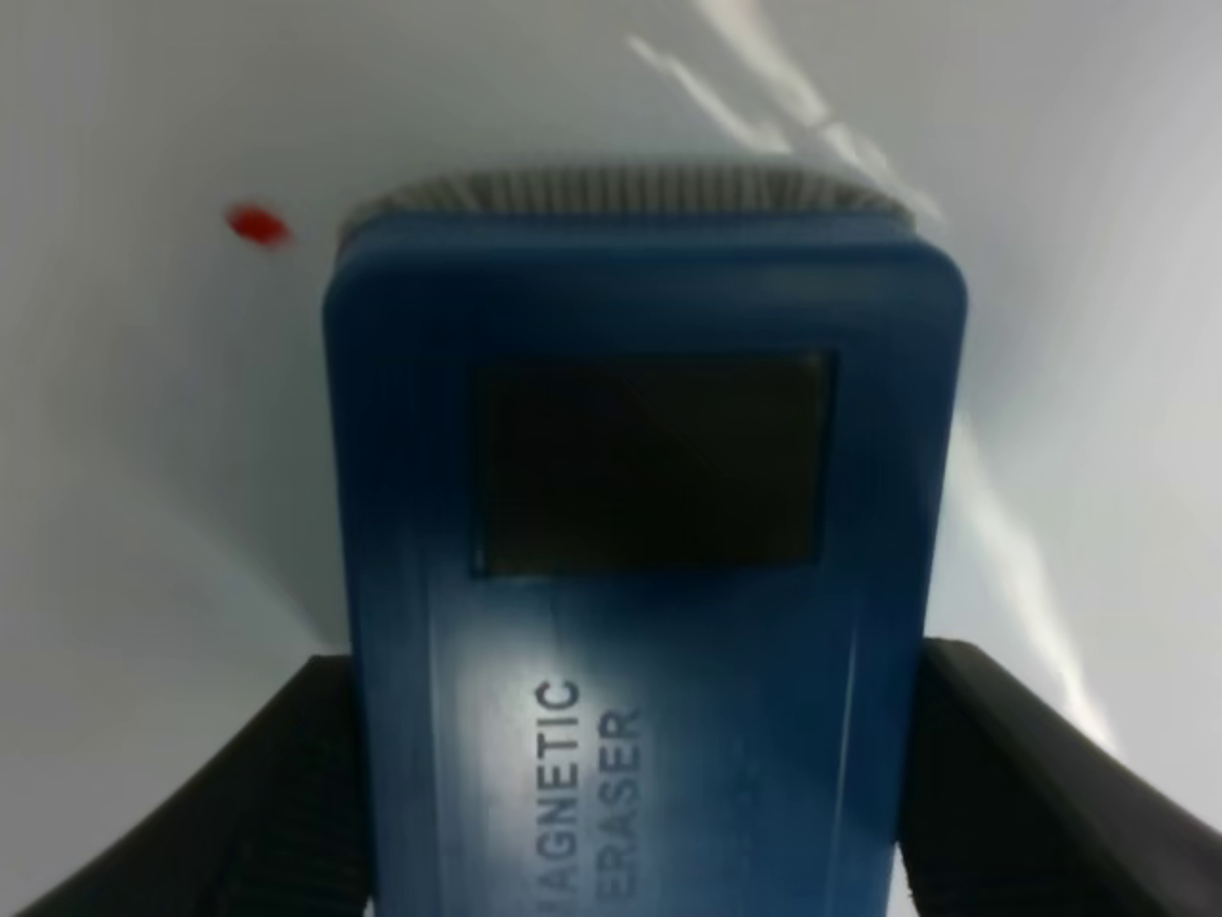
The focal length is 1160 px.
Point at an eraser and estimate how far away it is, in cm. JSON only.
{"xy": [642, 554], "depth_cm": 10.3}
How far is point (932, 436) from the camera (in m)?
0.101
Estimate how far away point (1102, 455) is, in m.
0.127
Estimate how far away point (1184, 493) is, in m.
0.129
